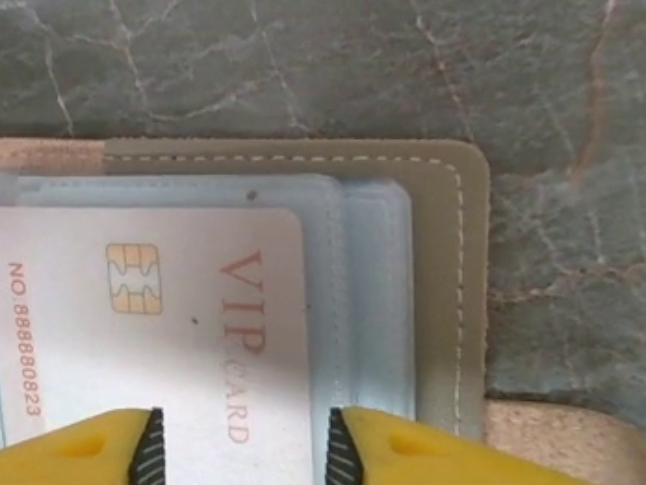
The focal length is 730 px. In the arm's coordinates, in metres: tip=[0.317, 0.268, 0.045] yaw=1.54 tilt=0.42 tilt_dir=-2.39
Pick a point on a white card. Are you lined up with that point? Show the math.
White card: at (171, 311)
Going straight down, the gripper lands at: (283, 375)
Error right in the image: about -0.018 m
Error up in the image: about 0.008 m
Image right, in the arm's axes = (cos(yaw), sin(yaw)) = (cos(1.54), sin(1.54)) = (0.031, 1.000)
Image up, in the arm's axes = (-sin(yaw), cos(yaw)) = (-1.000, 0.031)
Move = error right * image right + error up * image up = -0.018 * (0.031, 1.000) + 0.008 * (-1.000, 0.031) = (-0.009, -0.018) m
Target = tip + move = (0.317, 0.268) + (-0.009, -0.018) = (0.308, 0.250) m
Length of the move = sqrt((-0.009)^2 + (-0.018)^2) = 0.02012 m
Lined up (within 0.02 m)? 0.02012 >= 0.02, so no
